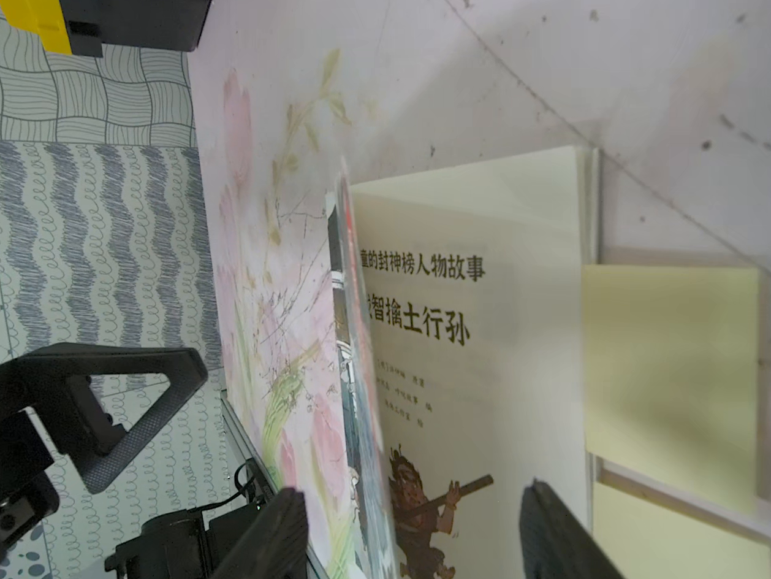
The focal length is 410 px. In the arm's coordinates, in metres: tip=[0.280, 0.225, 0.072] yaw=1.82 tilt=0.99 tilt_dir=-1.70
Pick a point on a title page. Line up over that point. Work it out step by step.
Title page: pixel (469, 325)
Going straight down, the gripper lands at: (572, 428)
Offset right in the image ≈ -0.046 m
Offset up in the image ≈ 0.021 m
Image right, in the arm's axes = (cos(yaw), sin(yaw)) = (cos(1.82), sin(1.82)) = (-0.247, 0.969)
Image up, in the arm's axes = (-sin(yaw), cos(yaw)) = (-0.969, -0.247)
Move = offset right · image right + offset up · image up = -0.046 · (-0.247, 0.969) + 0.021 · (-0.969, -0.247) = (-0.009, -0.050) m
Goal = tip + move = (0.280, 0.225) + (-0.009, -0.050) = (0.271, 0.175) m
Distance to move = √((-0.009)² + (-0.050)²) = 0.051 m
Lined up already (within 0.02 m)? 0.051 ≥ 0.02, so no
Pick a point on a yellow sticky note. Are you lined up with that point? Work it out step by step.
Yellow sticky note: pixel (670, 383)
Going straight down, the gripper lands at: (572, 428)
Offset right in the image ≈ 0.028 m
Offset up in the image ≈ 0.024 m
Image right, in the arm's axes = (cos(yaw), sin(yaw)) = (cos(1.82), sin(1.82)) = (-0.247, 0.969)
Image up, in the arm's axes = (-sin(yaw), cos(yaw)) = (-0.969, -0.247)
Move = offset right · image right + offset up · image up = 0.028 · (-0.247, 0.969) + 0.024 · (-0.969, -0.247) = (-0.030, 0.021) m
Goal = tip + move = (0.280, 0.225) + (-0.030, 0.021) = (0.250, 0.246) m
Distance to move = √((-0.030)² + 0.021²) = 0.037 m
Lined up (within 0.02 m)? 0.037 ≥ 0.02, so no
